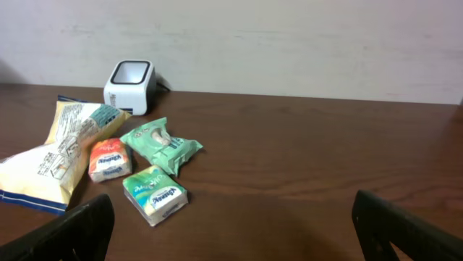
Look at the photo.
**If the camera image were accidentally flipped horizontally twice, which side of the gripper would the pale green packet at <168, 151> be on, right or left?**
left

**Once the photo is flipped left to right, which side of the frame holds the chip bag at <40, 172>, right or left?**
right

